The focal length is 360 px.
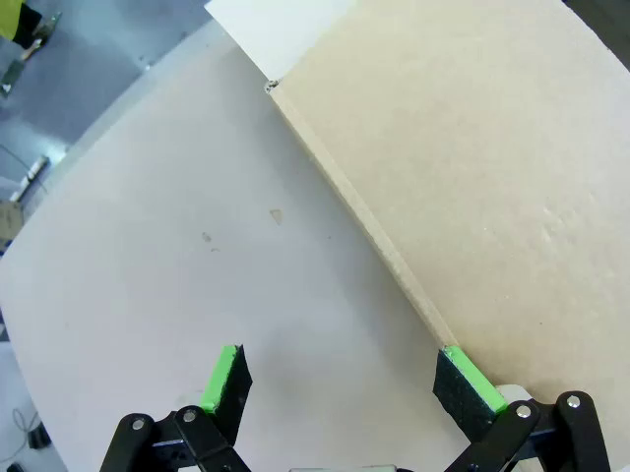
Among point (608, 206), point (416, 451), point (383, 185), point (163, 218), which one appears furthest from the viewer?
point (163, 218)

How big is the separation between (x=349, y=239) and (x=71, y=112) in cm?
190.6

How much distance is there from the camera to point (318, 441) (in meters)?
0.235

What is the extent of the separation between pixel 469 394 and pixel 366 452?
167 millimetres

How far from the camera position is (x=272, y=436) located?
0.795ft

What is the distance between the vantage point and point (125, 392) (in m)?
0.272

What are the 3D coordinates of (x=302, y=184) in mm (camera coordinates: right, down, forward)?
(-9, -42, 264)

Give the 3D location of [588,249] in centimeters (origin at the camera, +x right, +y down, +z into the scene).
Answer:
(9.5, 0.3, 9.9)

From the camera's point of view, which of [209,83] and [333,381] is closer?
[333,381]

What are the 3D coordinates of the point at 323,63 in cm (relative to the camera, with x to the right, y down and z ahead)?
(0.4, -8.0, 14.8)

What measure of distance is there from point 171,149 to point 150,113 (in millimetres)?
55

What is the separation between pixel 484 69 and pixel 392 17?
0.154ft

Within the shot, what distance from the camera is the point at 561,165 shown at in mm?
102

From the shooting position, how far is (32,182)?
1.485 metres

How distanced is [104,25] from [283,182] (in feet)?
5.605

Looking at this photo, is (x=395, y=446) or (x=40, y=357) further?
(x=40, y=357)

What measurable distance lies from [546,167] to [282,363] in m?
0.212

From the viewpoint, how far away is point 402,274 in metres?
0.137

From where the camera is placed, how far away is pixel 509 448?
0.216ft

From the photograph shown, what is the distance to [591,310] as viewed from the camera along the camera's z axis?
9.9 centimetres

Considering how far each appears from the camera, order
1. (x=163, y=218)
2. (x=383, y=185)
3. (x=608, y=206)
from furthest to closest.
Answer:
(x=163, y=218), (x=383, y=185), (x=608, y=206)

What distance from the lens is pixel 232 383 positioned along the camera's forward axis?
0.119 meters

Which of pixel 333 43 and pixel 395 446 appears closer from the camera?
pixel 333 43
